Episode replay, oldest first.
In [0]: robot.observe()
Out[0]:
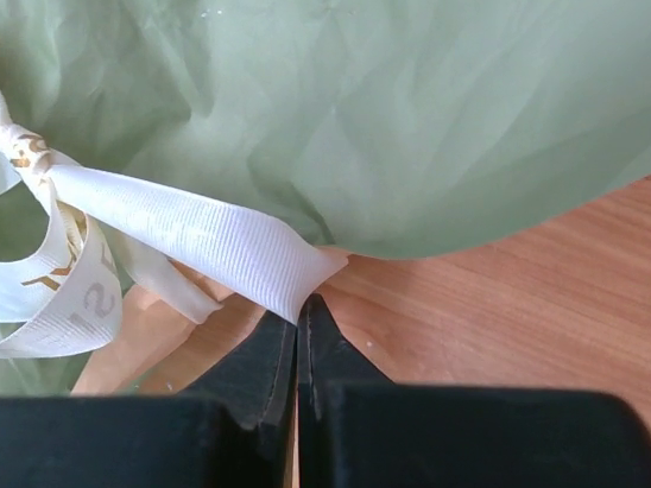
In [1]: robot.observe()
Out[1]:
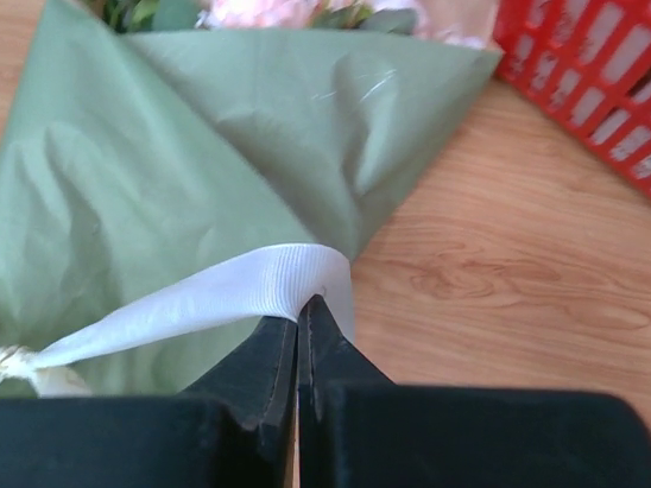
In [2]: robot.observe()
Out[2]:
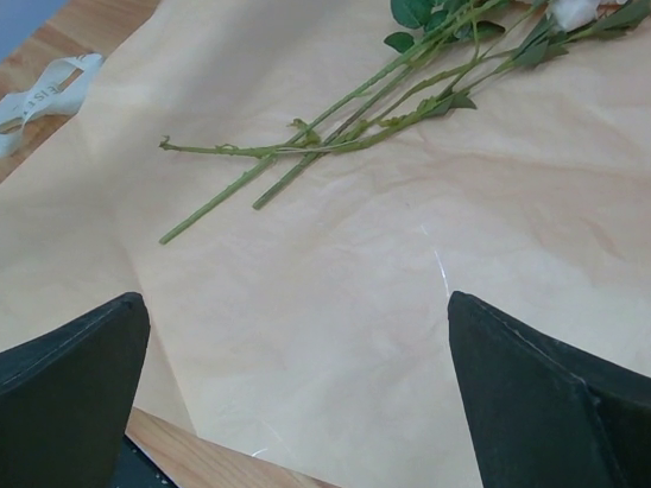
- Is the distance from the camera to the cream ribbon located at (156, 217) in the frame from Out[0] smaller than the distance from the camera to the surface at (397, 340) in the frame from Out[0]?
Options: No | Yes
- Yes
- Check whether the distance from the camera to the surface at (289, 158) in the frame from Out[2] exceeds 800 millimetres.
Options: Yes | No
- No
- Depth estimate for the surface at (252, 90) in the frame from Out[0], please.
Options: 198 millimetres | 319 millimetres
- 198 millimetres
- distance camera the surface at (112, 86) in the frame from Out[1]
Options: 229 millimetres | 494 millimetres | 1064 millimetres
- 229 millimetres
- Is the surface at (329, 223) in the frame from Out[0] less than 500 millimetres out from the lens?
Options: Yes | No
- Yes
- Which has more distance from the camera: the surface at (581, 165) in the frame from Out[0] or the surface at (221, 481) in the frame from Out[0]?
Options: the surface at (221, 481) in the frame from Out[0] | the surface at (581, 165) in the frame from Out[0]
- the surface at (581, 165) in the frame from Out[0]
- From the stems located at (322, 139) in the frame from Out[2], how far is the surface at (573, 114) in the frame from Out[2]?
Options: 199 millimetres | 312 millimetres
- 199 millimetres
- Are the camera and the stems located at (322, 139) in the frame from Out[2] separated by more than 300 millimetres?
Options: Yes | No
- Yes
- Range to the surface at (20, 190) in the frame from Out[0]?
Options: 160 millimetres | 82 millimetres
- 160 millimetres
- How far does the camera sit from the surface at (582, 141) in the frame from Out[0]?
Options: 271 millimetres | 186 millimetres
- 186 millimetres
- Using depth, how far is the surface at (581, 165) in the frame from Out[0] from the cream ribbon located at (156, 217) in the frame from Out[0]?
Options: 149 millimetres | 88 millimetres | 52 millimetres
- 149 millimetres
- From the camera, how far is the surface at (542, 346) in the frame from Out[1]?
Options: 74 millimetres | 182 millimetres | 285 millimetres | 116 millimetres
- 285 millimetres
